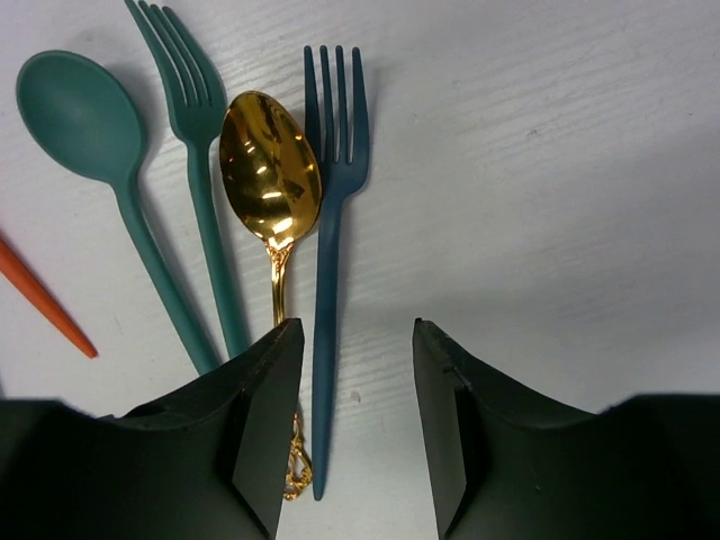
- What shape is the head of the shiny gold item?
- Oval
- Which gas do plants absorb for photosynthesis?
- Carbon dioxide
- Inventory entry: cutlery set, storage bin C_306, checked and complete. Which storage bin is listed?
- C_306
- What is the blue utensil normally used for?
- It is normally used for picking up food and eating it.
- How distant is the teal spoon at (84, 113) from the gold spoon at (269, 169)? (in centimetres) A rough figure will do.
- 7 centimetres.
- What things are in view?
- There are a teal spoon, a teal fork, a gold spoon, a blue fork, part of a thin orange object and two black gripper fingers on or above a pale surface.
